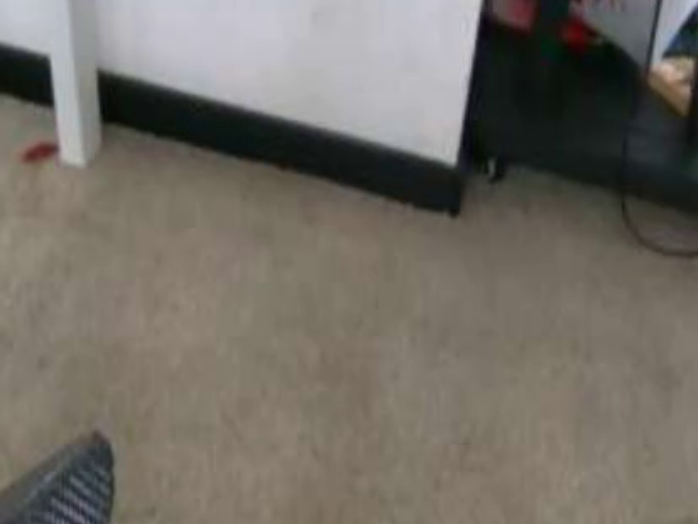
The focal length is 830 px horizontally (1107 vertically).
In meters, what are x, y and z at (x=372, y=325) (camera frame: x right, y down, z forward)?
(0.026, 0.049, 0.818)

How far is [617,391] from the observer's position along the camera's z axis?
79.9 centimetres

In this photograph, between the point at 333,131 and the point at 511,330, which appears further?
the point at 333,131

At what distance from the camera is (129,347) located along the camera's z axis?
0.752 metres

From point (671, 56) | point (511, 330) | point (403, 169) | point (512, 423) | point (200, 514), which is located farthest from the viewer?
point (671, 56)

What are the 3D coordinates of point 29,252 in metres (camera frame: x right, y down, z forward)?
(-0.313, -0.005, 0.827)

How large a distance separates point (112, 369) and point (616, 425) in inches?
18.35

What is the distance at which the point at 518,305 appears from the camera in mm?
872

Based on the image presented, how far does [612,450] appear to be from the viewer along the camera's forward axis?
2.436ft

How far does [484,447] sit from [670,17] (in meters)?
0.535

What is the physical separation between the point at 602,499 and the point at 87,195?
58.0cm

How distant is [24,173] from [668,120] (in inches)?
30.42

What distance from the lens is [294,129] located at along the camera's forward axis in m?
0.965

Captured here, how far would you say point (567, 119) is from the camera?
1.013 metres

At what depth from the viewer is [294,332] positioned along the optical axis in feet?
2.610

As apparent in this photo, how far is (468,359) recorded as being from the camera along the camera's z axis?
801 millimetres

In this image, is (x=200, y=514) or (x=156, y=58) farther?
(x=156, y=58)

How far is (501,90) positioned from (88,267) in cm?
52.1

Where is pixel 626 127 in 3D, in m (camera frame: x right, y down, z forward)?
(0.347, -0.123, 1.023)

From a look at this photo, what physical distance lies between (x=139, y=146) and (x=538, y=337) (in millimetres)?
487

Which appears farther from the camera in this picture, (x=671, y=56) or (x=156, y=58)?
(x=671, y=56)

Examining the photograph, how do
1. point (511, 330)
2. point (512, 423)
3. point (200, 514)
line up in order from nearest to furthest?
point (200, 514) → point (512, 423) → point (511, 330)

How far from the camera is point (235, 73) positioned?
3.137 ft
